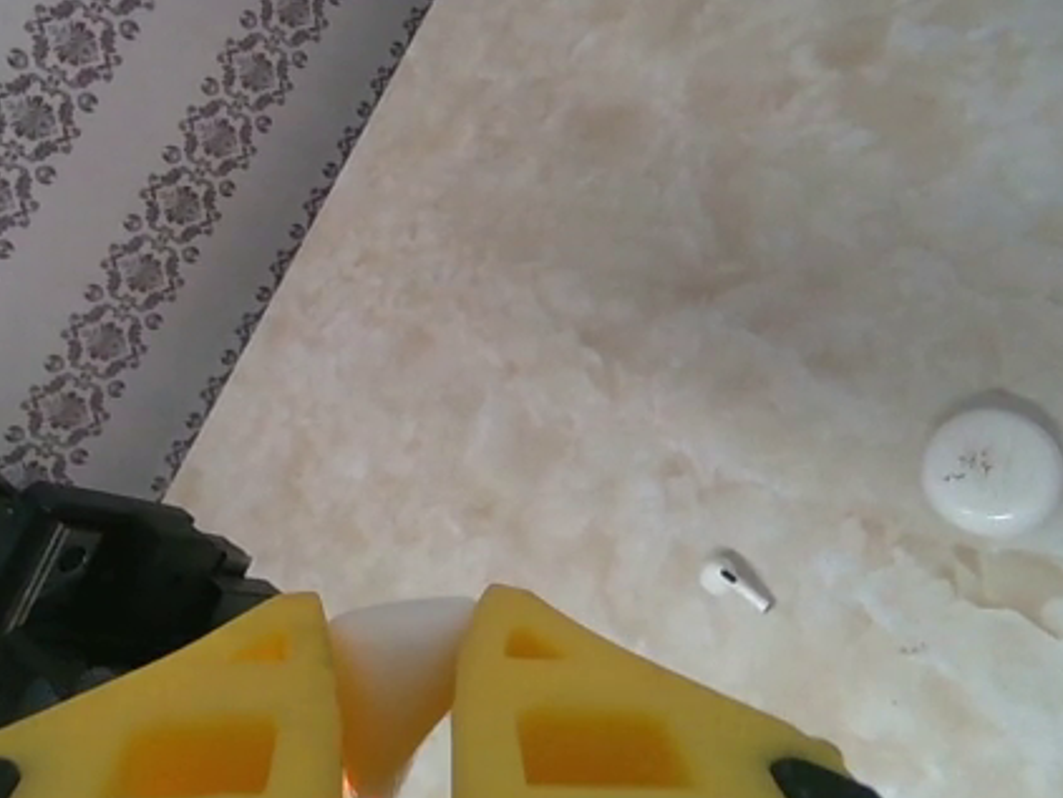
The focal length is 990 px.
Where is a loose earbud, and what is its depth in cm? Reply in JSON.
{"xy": [741, 585], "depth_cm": 43.3}
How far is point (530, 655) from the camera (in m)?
0.080
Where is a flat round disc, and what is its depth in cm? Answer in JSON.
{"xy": [996, 461], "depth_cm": 37.5}
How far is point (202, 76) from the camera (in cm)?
75.7
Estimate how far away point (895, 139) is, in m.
0.479
